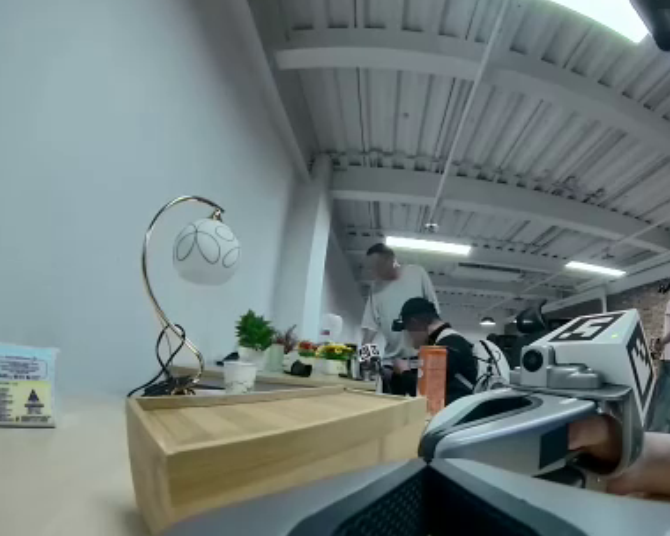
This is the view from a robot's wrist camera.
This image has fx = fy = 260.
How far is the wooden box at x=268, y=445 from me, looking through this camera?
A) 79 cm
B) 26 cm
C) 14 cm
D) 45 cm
C
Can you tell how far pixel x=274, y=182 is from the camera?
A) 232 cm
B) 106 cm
A
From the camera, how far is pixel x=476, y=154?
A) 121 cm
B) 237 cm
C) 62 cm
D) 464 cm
B
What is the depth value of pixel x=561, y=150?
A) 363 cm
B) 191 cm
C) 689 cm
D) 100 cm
B
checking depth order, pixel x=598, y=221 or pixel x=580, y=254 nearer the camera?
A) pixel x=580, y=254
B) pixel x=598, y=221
B
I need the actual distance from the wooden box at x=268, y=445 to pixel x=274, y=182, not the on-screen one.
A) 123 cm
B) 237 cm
B
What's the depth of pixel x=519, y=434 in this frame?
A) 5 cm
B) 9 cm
B
